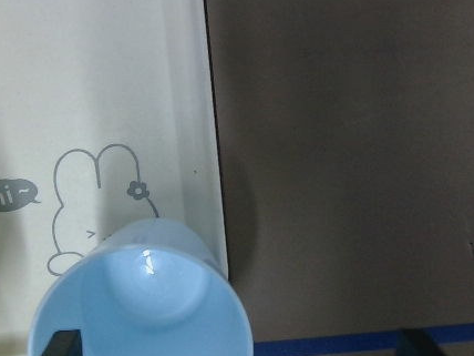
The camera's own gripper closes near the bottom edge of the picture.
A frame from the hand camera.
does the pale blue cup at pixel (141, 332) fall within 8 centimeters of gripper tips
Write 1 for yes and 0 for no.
0

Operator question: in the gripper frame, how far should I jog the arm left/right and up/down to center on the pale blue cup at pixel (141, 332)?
left by 4.4 centimeters, down by 3.7 centimeters

